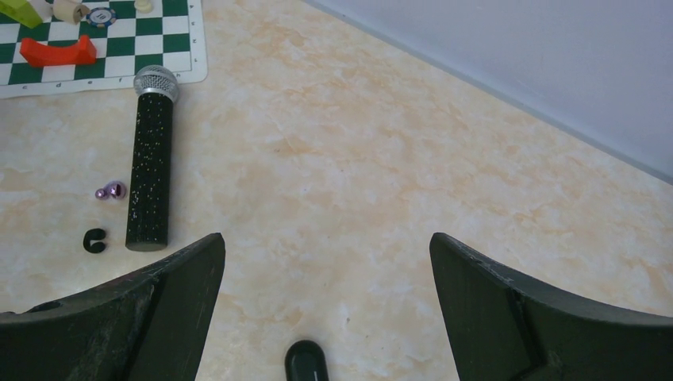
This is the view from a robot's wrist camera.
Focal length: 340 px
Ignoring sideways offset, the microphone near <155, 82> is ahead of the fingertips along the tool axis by 285 millimeters.
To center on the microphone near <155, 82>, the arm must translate left.
